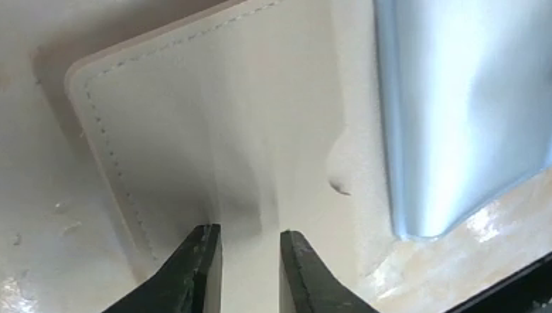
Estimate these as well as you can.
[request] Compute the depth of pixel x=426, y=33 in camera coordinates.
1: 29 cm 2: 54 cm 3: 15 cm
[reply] 3
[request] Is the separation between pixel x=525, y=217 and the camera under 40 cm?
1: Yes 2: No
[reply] 1
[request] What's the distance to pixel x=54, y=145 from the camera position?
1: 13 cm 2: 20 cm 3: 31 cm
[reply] 1
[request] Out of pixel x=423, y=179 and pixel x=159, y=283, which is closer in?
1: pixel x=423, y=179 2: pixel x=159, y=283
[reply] 2
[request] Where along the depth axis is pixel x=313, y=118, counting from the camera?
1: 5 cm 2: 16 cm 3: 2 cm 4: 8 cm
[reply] 2
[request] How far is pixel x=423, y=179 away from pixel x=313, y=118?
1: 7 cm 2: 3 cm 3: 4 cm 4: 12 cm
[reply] 3
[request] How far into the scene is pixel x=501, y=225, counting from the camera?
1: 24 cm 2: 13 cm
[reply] 1
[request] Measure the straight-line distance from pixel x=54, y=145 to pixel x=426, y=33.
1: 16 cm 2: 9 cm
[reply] 2
